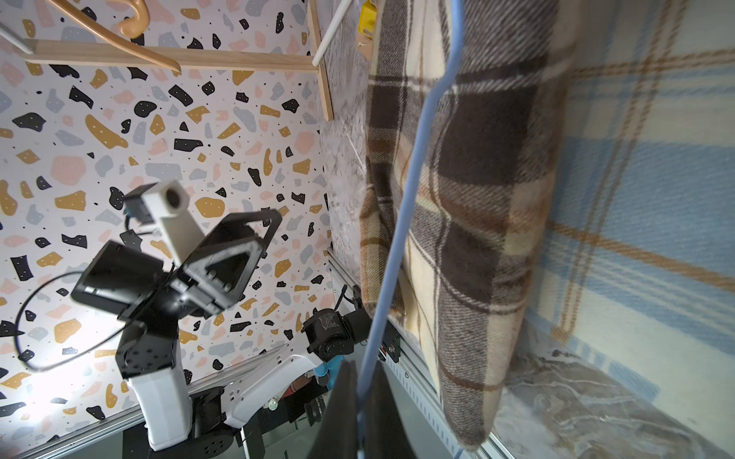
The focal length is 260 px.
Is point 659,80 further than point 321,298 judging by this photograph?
No

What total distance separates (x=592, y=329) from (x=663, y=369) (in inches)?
1.41

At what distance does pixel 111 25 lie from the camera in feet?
1.66

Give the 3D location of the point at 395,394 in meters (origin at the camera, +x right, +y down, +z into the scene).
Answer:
(0.073, 0.337, 0.558)

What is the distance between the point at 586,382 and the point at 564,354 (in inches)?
0.86

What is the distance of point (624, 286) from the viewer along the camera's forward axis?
16.2cm

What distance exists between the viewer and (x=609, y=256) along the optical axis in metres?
0.17

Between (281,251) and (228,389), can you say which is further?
(281,251)

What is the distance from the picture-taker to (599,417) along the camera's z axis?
0.679 ft

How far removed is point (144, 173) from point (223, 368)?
0.57 metres

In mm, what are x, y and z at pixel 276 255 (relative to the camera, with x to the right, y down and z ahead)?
(-259, 78, 778)

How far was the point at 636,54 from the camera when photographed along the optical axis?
13.7 centimetres

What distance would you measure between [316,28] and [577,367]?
0.65 m

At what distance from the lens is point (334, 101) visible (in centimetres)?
54.6

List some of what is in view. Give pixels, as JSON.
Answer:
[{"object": "thin blue strand", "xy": [414, 179]}]

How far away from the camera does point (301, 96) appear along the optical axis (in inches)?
26.95

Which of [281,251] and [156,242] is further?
[281,251]

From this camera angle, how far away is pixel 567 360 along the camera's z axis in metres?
0.22
